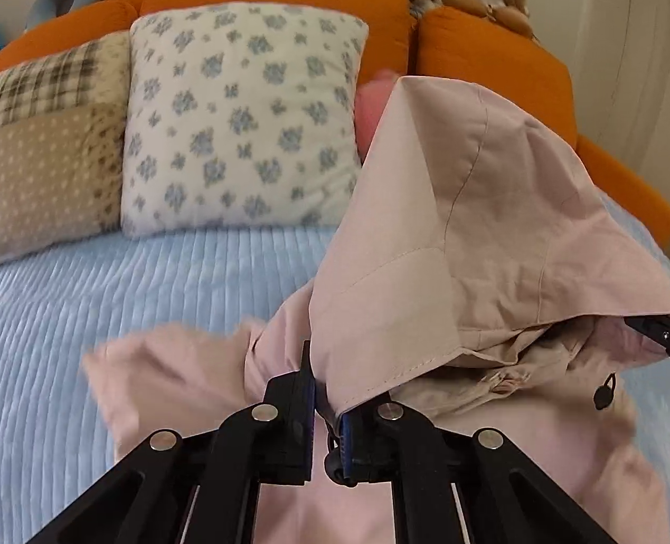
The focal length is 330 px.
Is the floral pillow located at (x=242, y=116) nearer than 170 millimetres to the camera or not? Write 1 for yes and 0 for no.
0
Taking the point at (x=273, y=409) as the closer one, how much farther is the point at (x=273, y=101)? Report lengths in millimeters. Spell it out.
Three hundred fifteen millimetres
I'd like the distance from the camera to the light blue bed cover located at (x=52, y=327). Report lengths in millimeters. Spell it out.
Two hundred ninety-eight millimetres
